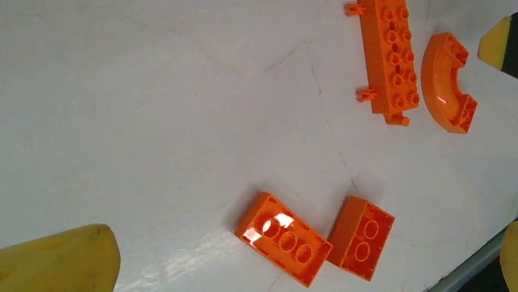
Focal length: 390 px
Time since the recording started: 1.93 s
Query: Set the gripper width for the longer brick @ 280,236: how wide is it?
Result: 3.1 centimeters
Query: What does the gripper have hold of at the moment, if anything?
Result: Nothing
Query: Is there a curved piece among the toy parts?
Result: Yes, there is
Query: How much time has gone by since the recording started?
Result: 1.93 seconds have gone by since the recording started.
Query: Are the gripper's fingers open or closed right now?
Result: Open
